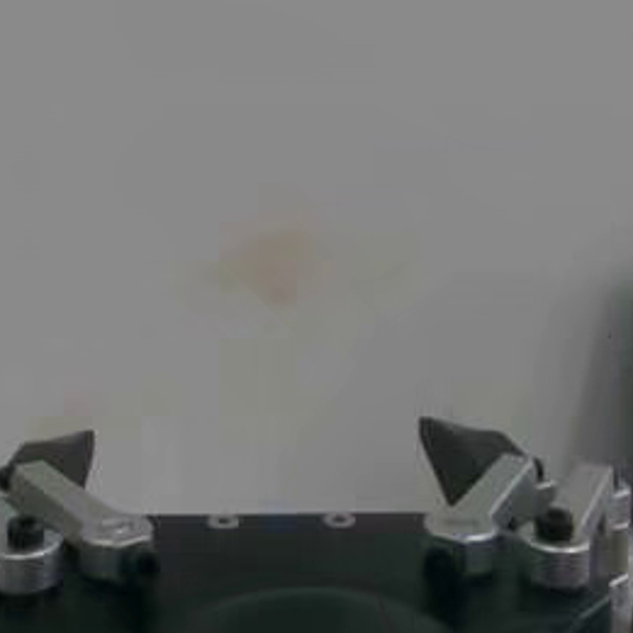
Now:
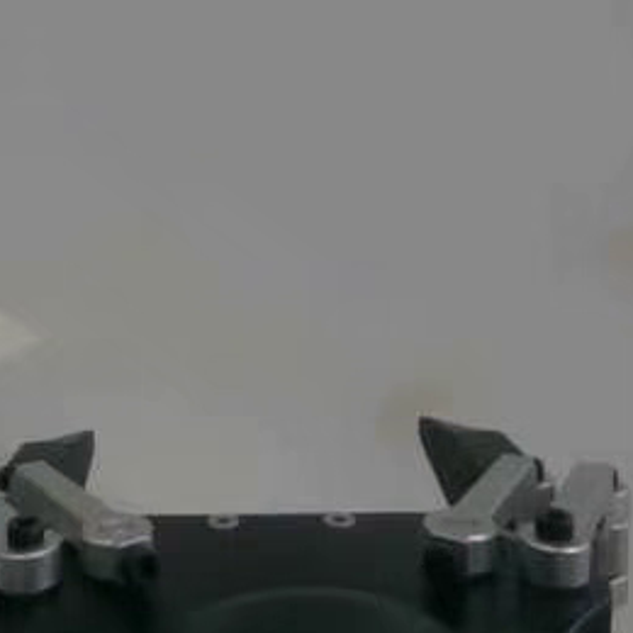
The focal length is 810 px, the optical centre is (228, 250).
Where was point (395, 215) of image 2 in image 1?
[26, 253]
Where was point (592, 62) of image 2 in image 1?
[190, 106]
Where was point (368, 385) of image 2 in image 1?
[16, 414]
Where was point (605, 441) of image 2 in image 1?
[230, 437]
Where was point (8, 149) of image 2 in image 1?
out of view
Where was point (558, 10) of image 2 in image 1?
[157, 61]
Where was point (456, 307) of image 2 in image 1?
[90, 333]
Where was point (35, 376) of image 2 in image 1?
out of view
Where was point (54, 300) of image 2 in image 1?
out of view
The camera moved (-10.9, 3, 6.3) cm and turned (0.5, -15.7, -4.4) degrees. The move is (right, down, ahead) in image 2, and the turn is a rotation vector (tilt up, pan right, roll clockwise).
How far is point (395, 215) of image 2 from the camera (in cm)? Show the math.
Same point in image 1: (26, 253)
Lens distortion: small
With the camera's turn undone = (26, 253) rotated by (-0.5, 15.7, 4.4) degrees = (252, 253)
Shift in x = 252 - 395 = -143 px
Pixels from centre = 252 - 228 = 24 px
Depth = (focal length * move right - pixels from centre * move ahead) / shift = (810 * (-10.9) - 24 * 6.3) / (-143) = (-8829 - 151.2) / (-143) = -8980.2 / (-143) = 62.8 cm
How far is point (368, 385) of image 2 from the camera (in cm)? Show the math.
Same point in image 1: (16, 414)
Lens distortion: small
With the camera's turn undone = (16, 414) rotated by (-0.5, 15.7, 4.4) degrees = (231, 408)
Shift in x = 231 - 368 = -137 px
Pixels from centre = 231 - 228 = 3 px
Depth = (focal length * move right - pixels from centre * move ahead) / shift = (810 * (-10.9) - 3 * 6.3) / (-137) = (-8829 - 18.9) / (-137) = -8847.9 / (-137) = 64.6 cm
